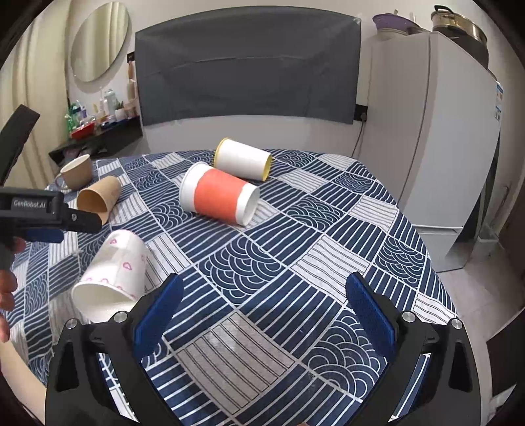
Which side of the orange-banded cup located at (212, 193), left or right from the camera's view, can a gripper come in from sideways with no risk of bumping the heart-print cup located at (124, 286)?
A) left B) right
B

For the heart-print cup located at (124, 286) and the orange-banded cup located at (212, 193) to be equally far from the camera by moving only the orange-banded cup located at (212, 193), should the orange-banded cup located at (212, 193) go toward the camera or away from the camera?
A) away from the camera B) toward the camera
B

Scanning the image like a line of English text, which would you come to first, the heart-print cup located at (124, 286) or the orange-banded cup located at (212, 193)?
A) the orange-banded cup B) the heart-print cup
B

